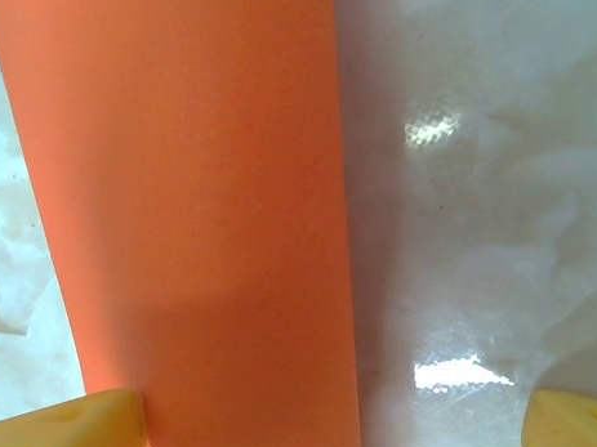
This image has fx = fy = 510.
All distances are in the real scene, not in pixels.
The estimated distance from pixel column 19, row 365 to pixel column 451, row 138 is 5.7 inches.
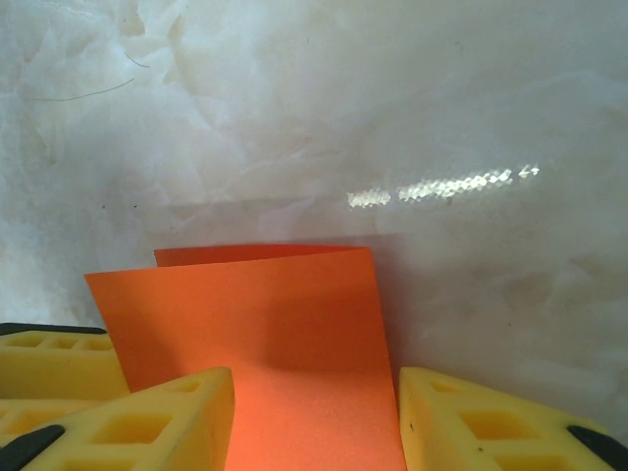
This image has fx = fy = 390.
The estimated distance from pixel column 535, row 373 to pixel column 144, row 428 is 3.1 inches.
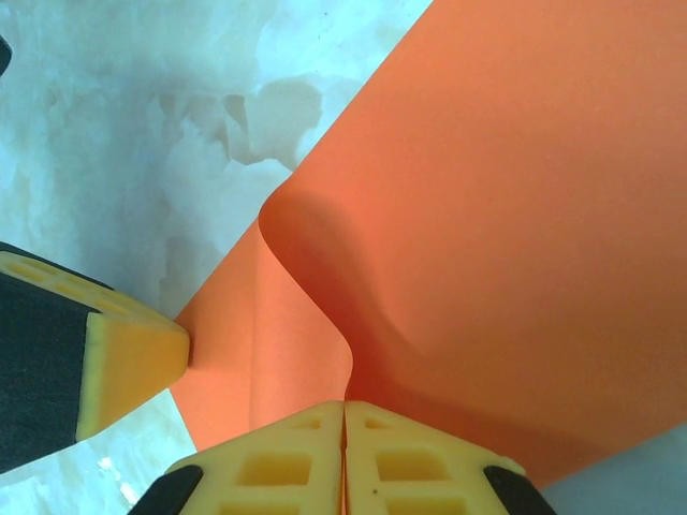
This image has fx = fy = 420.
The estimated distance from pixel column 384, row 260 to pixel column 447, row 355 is 1.0 inches.
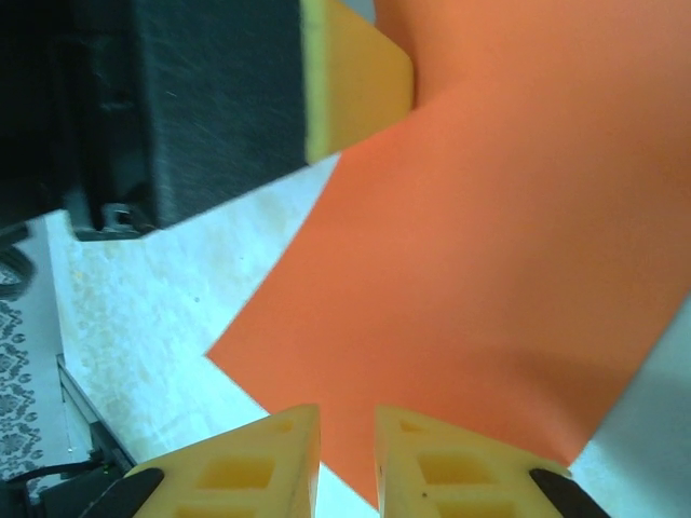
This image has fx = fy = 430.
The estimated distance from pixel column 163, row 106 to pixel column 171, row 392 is 9.7 inches.
